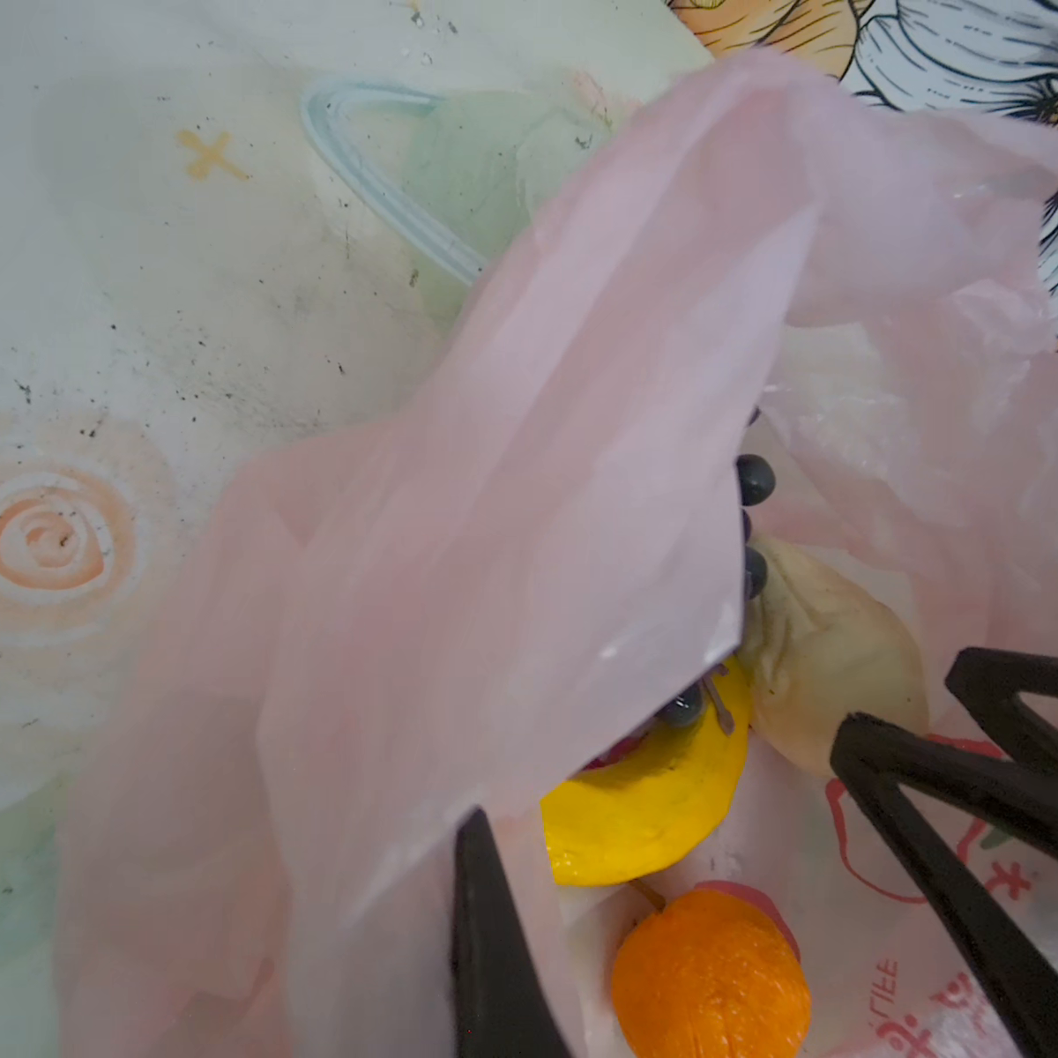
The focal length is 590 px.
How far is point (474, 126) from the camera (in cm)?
27.5
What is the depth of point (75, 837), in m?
0.138
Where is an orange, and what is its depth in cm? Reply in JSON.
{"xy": [709, 982], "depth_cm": 16.1}
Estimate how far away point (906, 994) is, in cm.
18.4
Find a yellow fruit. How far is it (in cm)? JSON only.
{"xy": [627, 817], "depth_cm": 17.4}
